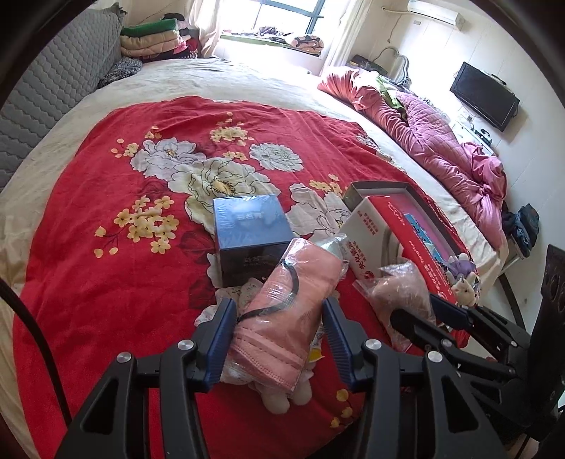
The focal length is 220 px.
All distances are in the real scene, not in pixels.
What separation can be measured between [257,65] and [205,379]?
69.81 inches

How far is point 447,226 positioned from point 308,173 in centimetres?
39.8

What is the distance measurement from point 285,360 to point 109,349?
0.576 ft

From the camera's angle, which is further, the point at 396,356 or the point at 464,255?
the point at 464,255

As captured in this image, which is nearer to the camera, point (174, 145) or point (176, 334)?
point (176, 334)

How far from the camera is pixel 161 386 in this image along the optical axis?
0.169 feet

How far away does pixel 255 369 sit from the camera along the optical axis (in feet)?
0.298

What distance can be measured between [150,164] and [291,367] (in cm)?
37.0

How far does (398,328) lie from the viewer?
0.428 feet

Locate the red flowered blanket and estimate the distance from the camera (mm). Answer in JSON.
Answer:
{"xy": [105, 282], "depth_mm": 172}

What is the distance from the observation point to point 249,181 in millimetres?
337

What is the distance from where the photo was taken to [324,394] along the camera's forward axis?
182 mm

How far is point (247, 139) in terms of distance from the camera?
42.0 cm

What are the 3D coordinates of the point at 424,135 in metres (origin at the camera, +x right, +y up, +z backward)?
(0.642, 0.496, -0.711)

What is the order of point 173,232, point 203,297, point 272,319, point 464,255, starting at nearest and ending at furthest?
point 272,319
point 203,297
point 173,232
point 464,255

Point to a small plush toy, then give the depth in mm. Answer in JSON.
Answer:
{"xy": [278, 403], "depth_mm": 154}

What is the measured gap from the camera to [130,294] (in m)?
0.179

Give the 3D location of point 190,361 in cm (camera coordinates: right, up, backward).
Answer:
(-3.4, -4.4, -7.0)

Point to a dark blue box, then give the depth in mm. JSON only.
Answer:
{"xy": [250, 230], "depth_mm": 205}

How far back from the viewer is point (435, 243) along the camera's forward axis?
15.37 inches
